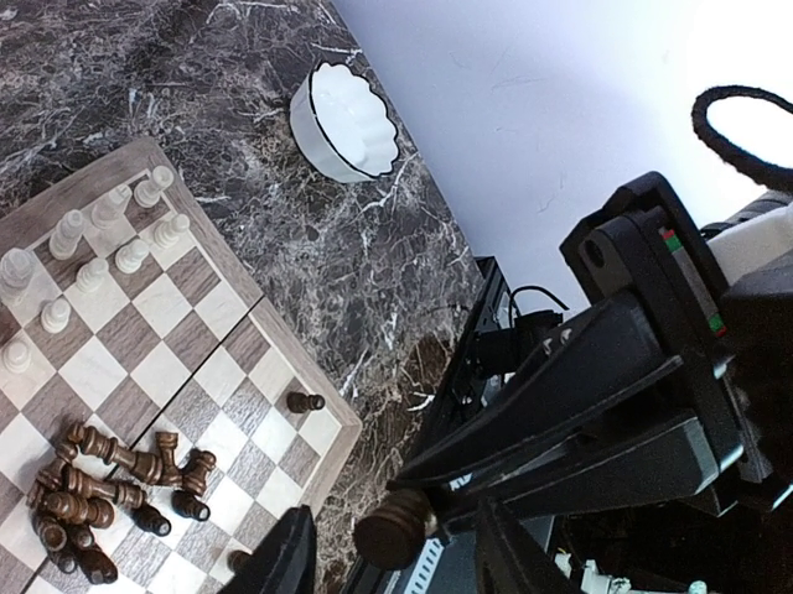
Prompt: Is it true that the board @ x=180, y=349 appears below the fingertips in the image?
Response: No

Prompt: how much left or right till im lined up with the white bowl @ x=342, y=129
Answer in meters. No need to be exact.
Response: 0.05 meters left

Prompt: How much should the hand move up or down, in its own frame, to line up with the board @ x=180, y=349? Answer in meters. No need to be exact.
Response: 0.04 meters down

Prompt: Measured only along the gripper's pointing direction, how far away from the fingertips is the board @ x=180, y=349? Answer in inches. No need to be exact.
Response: 6 inches

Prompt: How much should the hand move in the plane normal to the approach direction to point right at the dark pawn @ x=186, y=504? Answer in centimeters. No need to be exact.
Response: 12 centimeters left, 10 centimeters down

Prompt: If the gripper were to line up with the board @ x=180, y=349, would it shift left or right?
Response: Left

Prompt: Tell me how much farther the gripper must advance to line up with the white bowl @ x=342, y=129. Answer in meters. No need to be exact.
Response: 0.42 meters

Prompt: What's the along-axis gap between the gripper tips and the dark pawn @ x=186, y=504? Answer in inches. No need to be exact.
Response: 3 inches

